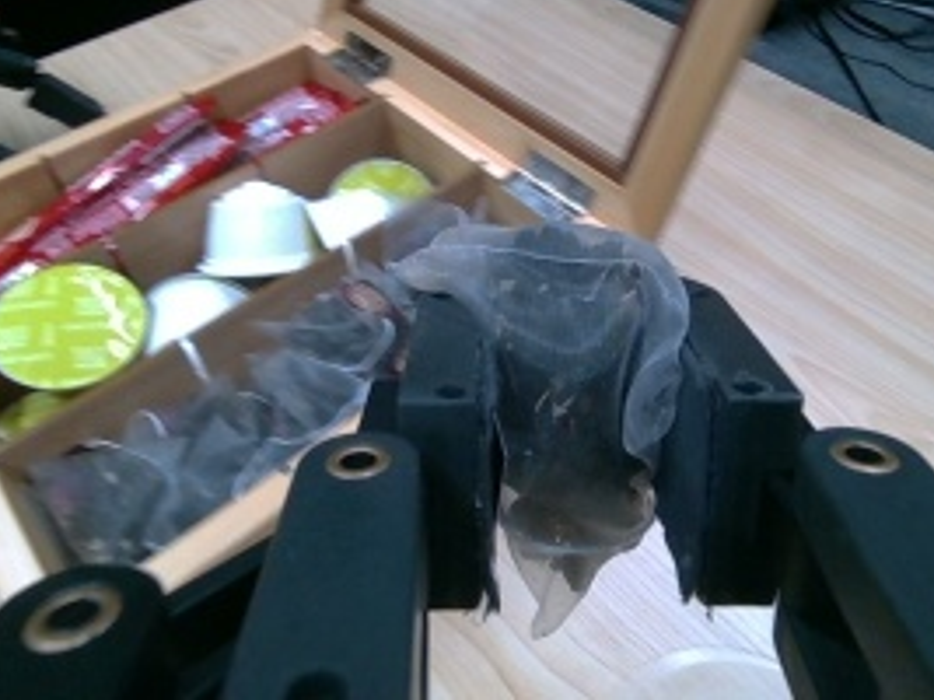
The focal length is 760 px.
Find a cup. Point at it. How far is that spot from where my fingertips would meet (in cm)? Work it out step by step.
Where the fingertips would meet: pixel (559, 324), depth ≈ 11.2 cm
Cup: pixel (260, 243), depth ≈ 30.5 cm
Forward = object depth - fingertip depth = 30.5 - 11.2 = 19.3 cm
Right of the fingertips ≈ -10.4 cm
Down from the fingertips ≈ -2.1 cm
Straight-line distance = sqrt(forward^2 + right^2 + down^2) = sqrt(19.3^2 + (-10.4)^2 + (-2.1)^2) = 22.0 cm
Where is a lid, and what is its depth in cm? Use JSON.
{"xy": [575, 68], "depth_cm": 33.9}
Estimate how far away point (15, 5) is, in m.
1.26
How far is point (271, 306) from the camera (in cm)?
28.0
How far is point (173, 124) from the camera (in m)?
0.35
